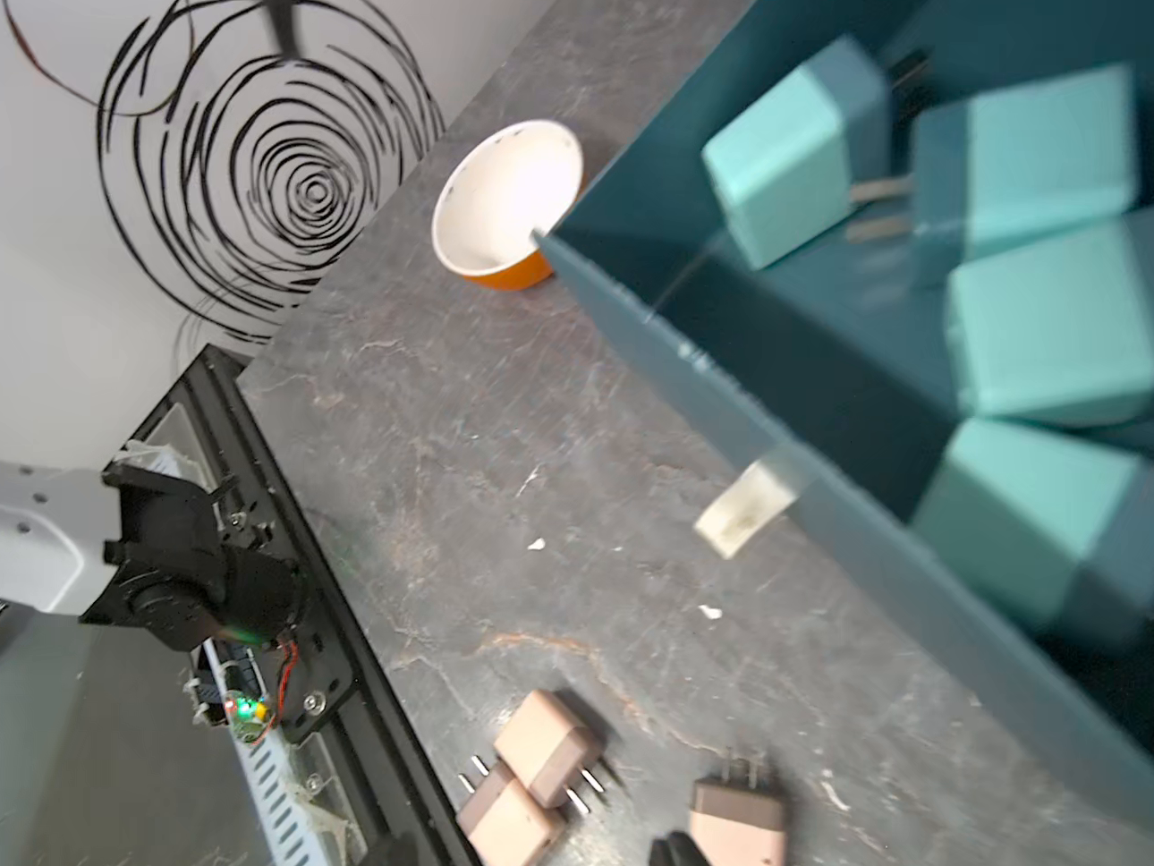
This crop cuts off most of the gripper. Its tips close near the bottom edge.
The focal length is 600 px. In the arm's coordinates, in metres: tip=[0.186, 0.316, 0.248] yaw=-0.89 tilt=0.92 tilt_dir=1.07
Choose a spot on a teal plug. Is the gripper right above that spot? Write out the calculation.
Teal plug: at (790, 156)
Going straight down, the gripper lands at: (742, 801)
Offset right in the image ≈ 0.056 m
Offset up in the image ≈ 0.166 m
Image right, in the arm's axes = (cos(yaw), sin(yaw)) = (cos(-0.89), sin(-0.89)) = (0.629, -0.777)
Image up, in the arm's axes = (-sin(yaw), cos(yaw)) = (0.777, 0.629)
Move = offset right × image right + offset up × image up = 0.056 × (0.629, -0.777) + 0.166 × (0.777, 0.629) = (0.164, 0.061) m
Target = tip + move = (0.186, 0.316) + (0.164, 0.061) = (0.350, 0.377) m
Distance to move = √(0.164² + 0.061²) = 0.175 m
Lined up (within 0.02 m)? 0.175 ≥ 0.02, so no
